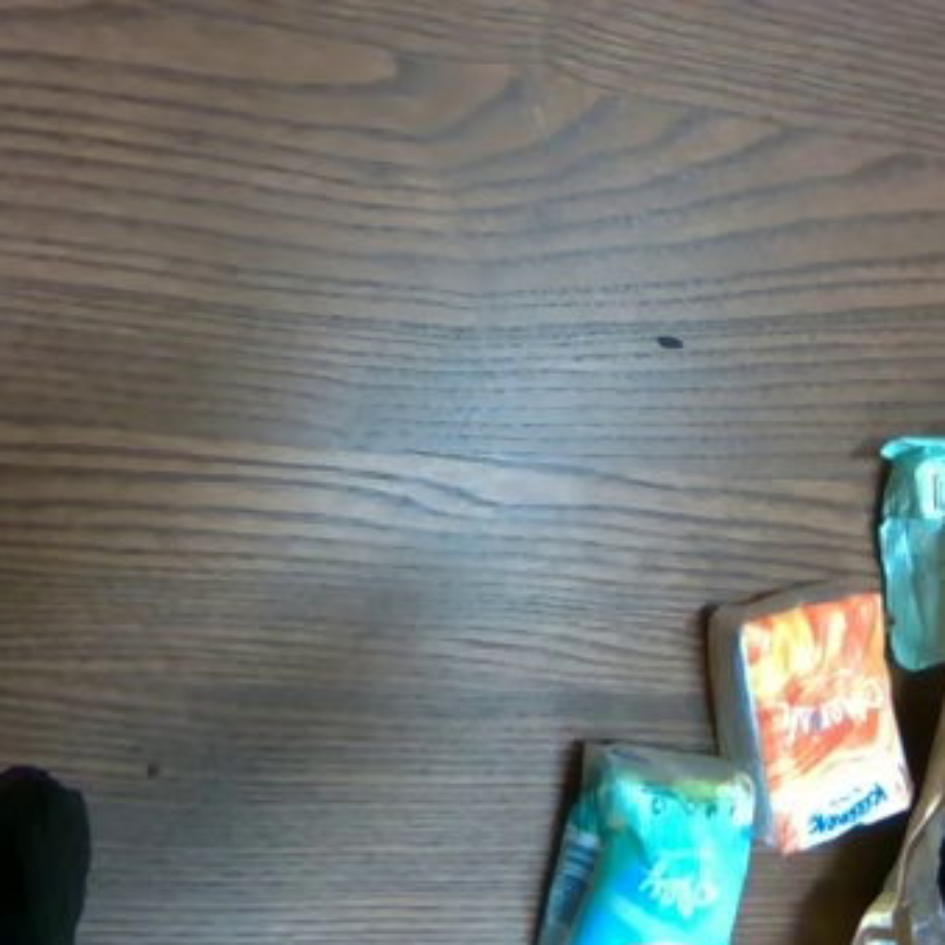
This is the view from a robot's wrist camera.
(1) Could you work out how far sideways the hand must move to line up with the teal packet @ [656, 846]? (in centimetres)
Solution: right 4.3 cm
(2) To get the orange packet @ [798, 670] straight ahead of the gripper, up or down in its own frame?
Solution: down
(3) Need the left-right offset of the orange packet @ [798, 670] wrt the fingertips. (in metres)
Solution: right 0.089 m
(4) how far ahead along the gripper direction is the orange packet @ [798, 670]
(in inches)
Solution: 6.1 in
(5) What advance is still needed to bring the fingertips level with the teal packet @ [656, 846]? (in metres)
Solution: 0.117 m
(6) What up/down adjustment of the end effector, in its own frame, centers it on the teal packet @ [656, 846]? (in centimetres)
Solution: down 12.8 cm
